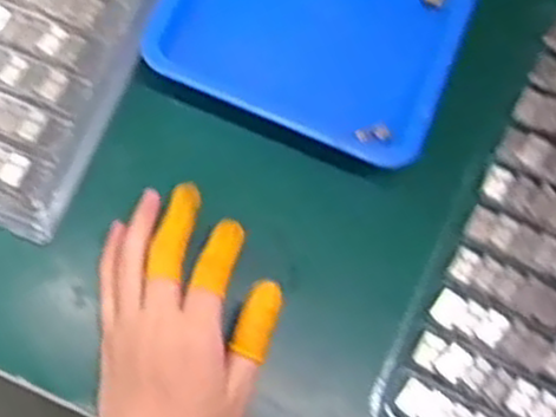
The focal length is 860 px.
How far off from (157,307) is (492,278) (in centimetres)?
19.8

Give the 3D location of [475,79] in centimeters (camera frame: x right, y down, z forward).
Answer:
(11.5, -7.9, 56.4)

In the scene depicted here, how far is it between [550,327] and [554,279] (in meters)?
0.030

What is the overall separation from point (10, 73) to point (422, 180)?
0.248 meters

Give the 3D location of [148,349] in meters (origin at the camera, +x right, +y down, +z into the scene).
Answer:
(-0.067, 0.072, 0.440)

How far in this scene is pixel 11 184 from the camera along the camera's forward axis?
0.466 m

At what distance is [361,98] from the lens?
21.72 inches

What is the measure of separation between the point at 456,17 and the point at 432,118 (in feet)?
0.266

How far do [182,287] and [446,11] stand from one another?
0.840ft

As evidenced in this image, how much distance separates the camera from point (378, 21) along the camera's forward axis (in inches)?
22.59

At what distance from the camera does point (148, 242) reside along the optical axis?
1.520ft

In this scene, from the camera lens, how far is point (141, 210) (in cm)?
47.8

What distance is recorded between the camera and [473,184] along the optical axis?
21.54 inches

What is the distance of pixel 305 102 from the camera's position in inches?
21.38

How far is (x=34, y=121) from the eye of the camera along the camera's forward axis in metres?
0.478

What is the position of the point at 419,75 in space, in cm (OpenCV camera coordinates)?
(8.2, -8.2, 55.7)

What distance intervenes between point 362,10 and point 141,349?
0.271 meters

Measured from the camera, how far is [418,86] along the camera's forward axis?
1.816 feet
